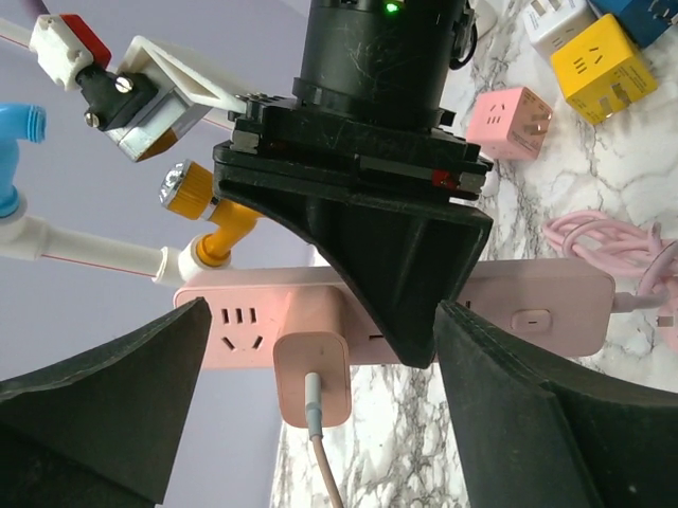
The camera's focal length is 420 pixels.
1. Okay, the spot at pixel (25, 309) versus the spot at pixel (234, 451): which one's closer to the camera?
The spot at pixel (25, 309).
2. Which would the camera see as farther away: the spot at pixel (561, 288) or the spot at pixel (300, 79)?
The spot at pixel (561, 288).
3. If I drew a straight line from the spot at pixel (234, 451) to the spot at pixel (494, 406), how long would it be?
71.3 centimeters.
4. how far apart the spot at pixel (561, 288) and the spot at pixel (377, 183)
10.0 centimeters.
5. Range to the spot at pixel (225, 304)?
18.8 centimeters.
